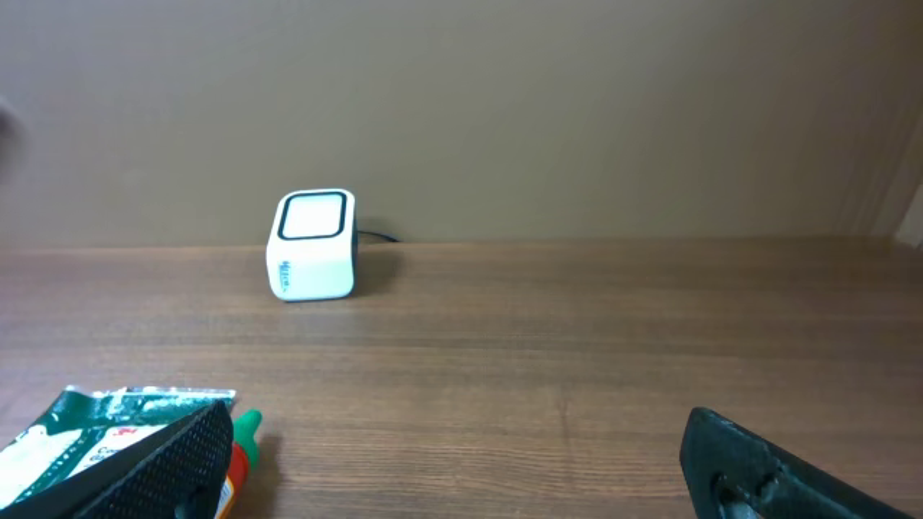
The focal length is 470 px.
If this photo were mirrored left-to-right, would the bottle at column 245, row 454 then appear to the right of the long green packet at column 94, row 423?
No
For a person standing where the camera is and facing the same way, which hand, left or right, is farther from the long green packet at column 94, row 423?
Right
